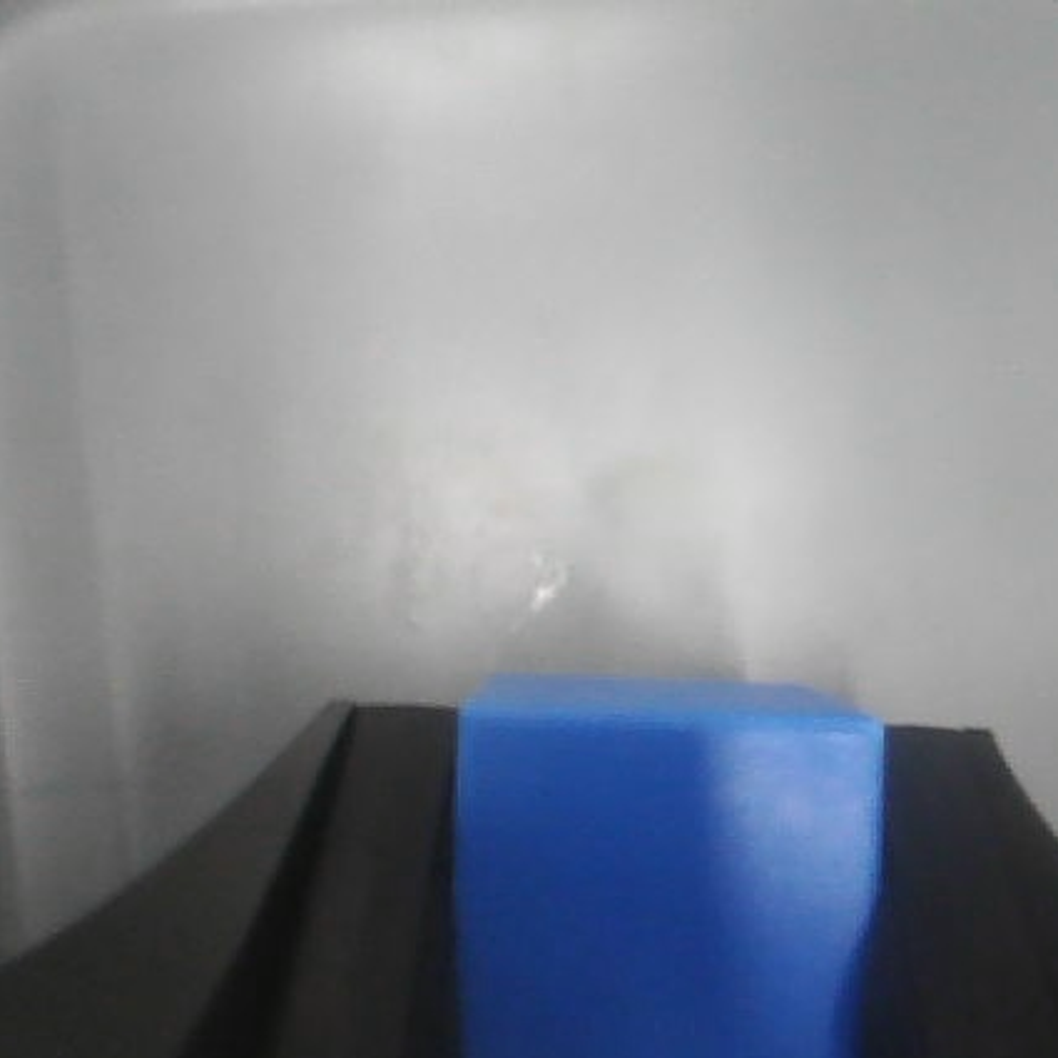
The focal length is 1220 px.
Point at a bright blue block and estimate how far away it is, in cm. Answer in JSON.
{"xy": [668, 840], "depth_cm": 9.7}
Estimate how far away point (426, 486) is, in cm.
16.1
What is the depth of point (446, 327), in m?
0.163
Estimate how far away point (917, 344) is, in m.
0.168
